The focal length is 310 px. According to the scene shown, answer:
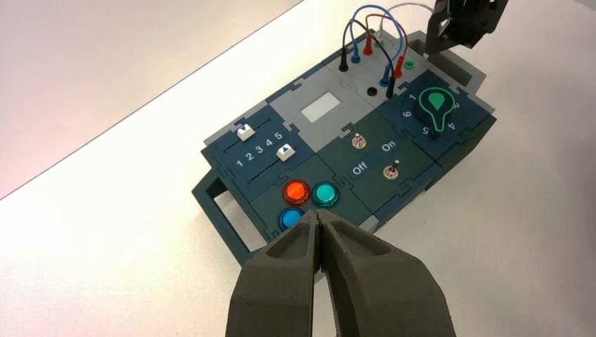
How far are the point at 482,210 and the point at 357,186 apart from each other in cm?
19.7

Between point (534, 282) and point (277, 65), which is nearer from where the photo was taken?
point (534, 282)

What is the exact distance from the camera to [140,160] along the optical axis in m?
0.500

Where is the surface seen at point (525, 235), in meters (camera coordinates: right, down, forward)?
(0.298, 0.087, 0.393)

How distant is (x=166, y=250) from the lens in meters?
0.434

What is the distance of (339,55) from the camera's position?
17.14 inches

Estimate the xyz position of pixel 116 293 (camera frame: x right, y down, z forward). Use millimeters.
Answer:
(-251, 173, 417)

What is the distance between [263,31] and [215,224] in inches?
16.14

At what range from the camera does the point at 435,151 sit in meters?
0.357

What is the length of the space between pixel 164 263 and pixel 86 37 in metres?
0.334

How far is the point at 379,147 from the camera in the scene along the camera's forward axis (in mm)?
367

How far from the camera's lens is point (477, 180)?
42.9 cm

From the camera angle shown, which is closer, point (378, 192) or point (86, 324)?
point (378, 192)

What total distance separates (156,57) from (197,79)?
7.8 centimetres

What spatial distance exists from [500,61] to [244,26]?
0.453 m

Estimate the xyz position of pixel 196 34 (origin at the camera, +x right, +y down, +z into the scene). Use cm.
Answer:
(-17.3, -23.2, 51.7)

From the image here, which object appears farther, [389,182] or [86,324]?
[86,324]

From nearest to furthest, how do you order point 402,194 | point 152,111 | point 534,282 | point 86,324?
point 402,194 → point 534,282 → point 86,324 → point 152,111

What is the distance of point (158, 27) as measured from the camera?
0.468 metres

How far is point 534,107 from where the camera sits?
0.467 m

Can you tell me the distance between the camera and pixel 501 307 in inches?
14.30

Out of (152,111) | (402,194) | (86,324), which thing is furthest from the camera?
(152,111)

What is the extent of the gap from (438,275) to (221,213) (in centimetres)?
28.3
